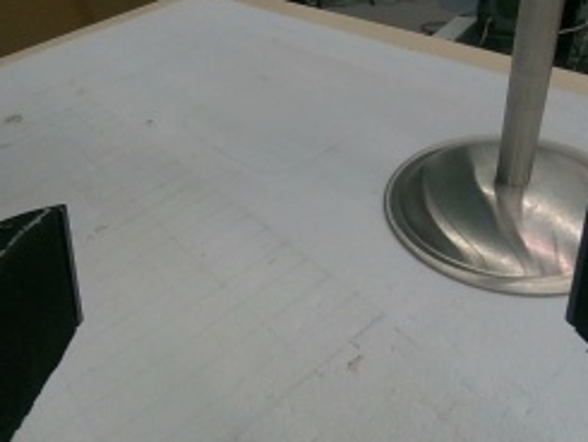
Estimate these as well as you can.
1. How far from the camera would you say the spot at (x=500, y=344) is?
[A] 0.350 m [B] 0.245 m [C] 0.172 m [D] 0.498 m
[B] 0.245 m
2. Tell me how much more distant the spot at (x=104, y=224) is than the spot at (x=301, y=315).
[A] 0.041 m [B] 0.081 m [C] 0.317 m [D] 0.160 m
[B] 0.081 m
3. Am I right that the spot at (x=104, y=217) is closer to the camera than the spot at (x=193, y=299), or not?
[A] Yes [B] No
[B] No
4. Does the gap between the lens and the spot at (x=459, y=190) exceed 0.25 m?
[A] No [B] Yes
[B] Yes
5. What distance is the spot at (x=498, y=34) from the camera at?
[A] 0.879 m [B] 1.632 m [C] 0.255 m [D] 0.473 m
[B] 1.632 m
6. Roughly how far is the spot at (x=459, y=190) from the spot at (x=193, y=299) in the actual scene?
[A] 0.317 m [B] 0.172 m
[B] 0.172 m
